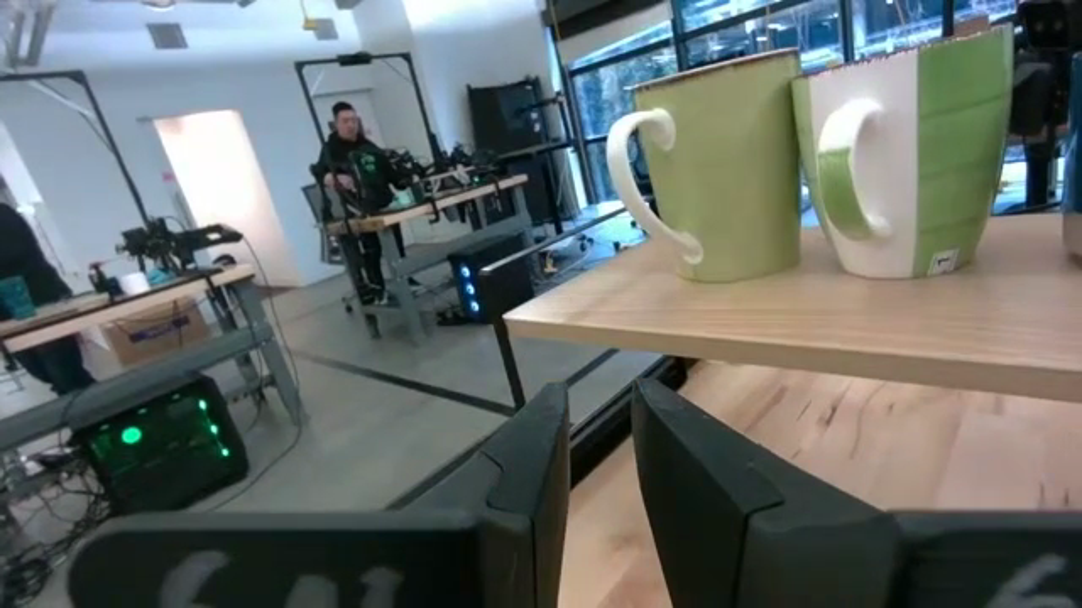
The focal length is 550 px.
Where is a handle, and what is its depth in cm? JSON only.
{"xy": [863, 225], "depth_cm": 23.7}
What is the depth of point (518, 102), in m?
4.767
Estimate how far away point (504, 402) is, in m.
2.519
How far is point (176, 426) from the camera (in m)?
2.210
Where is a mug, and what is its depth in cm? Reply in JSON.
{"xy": [712, 120], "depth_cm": 28.3}
